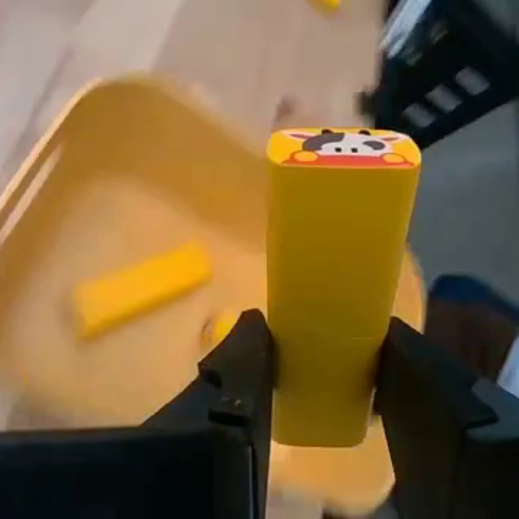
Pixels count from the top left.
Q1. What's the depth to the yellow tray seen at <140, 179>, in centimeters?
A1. 25.8 cm

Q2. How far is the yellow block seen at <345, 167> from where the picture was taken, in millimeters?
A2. 73 mm

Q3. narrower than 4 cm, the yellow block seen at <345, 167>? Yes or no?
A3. yes

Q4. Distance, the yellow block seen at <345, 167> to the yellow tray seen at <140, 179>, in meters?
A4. 0.208 m

